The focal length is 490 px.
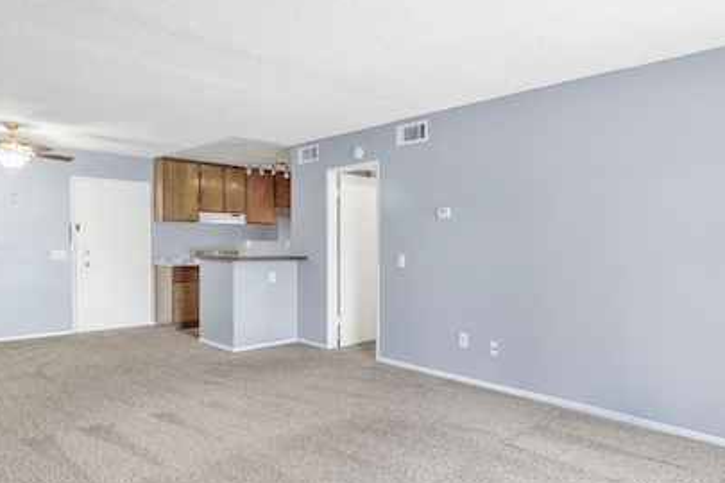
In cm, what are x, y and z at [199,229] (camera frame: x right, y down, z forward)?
(-263, -19, 816)

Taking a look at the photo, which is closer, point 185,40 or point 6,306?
point 185,40

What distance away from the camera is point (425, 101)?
4.23 meters

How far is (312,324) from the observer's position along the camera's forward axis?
19.7ft

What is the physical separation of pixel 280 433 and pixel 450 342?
6.13 feet

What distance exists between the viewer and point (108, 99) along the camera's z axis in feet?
14.1

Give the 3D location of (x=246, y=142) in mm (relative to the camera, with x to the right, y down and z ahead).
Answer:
(-1409, -1221, 6126)

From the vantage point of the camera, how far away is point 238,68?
3490mm

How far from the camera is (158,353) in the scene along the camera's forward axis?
5.65 m

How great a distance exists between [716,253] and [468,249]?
1.88 metres

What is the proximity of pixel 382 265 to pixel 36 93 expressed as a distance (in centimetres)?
335

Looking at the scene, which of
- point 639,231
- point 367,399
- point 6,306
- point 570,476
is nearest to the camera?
point 570,476

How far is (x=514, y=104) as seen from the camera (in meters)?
3.99

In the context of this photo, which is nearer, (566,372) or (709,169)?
(709,169)

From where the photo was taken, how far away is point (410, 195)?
4.84m

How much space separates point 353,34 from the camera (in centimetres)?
289

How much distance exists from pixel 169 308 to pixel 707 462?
22.6ft

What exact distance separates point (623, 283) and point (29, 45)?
4142 mm

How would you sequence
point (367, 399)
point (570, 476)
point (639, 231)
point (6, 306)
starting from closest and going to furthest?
point (570, 476) → point (639, 231) → point (367, 399) → point (6, 306)

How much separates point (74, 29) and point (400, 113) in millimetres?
2672

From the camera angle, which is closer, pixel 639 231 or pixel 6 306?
pixel 639 231

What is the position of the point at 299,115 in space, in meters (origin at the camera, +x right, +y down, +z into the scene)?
(-0.58, -1.21, 4.75)

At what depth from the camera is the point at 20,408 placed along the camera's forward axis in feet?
12.5
